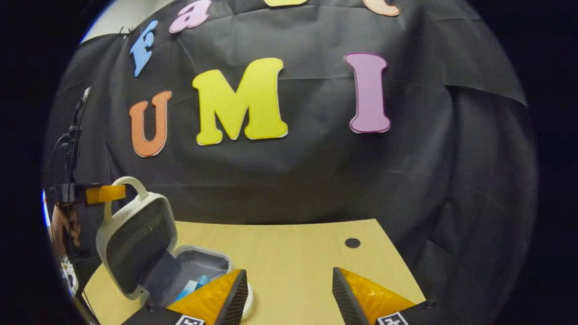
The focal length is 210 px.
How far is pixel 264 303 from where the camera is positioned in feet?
1.26

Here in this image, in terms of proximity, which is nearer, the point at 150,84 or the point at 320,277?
the point at 320,277

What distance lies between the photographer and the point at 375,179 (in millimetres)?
723

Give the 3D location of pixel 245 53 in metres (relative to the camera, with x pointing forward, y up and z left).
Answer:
(0.672, 0.481, 0.163)

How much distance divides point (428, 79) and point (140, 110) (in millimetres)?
1334

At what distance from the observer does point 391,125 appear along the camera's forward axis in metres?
0.67

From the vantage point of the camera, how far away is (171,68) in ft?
2.46

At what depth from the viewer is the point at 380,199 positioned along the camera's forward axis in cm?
74.2

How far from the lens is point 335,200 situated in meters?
0.75

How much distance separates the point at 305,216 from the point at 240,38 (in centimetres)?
85.7

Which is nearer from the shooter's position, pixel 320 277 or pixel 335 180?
pixel 320 277

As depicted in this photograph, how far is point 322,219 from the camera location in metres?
0.77

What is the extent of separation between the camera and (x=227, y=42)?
67.3cm

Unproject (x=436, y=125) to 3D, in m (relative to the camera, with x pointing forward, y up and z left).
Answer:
(0.683, 0.193, -0.609)

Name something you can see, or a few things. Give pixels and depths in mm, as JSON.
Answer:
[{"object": "counter", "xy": [295, 255], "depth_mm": 576}]

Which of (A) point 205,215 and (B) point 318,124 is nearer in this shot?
(B) point 318,124

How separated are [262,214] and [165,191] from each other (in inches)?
19.79

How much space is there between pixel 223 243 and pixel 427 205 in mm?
878
